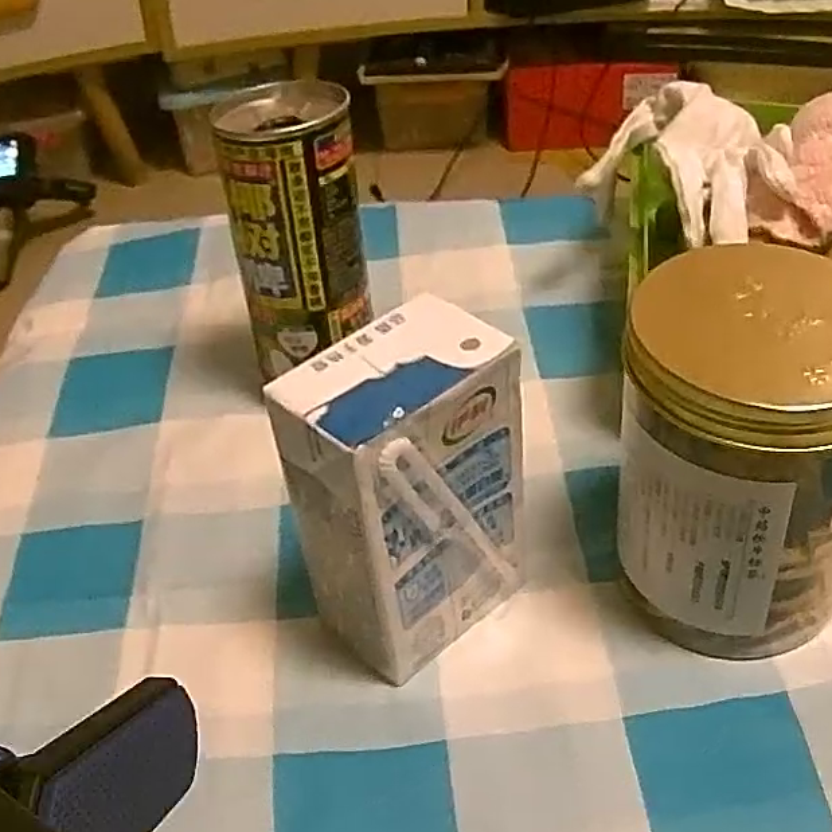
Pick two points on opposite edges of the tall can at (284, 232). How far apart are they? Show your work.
Actual span: about 5.0 cm
Edges: (232, 242), (361, 220)
Span in the image = sqrt((361 - 232)^2 + (242 - 220)^2) = 131 px
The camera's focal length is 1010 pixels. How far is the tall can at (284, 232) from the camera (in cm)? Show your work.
Depth = focal length * actual span / span in the image = 1010 * 5.0 / 131 = 38.5 cm
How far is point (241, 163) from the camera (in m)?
0.34
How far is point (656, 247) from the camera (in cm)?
41.7
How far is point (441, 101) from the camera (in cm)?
120.8
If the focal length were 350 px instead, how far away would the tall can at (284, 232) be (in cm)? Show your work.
Depth = focal length * actual span / span in the image = 350 * 5.0 / 131 = 13.4 cm
